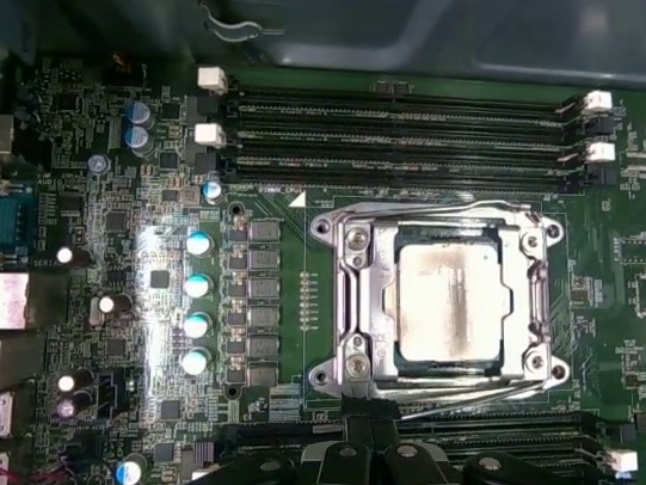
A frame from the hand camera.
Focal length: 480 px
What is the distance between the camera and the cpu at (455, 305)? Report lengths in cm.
It's roughly 17.7cm from the lens.
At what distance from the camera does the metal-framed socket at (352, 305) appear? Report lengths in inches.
Roughly 6.9in from the viewpoint.
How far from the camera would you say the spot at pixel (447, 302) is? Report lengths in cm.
17.7cm or so.
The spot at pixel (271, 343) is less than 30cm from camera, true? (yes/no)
Yes.
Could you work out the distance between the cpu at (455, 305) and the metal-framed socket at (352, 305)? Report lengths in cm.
Around 3.9cm.
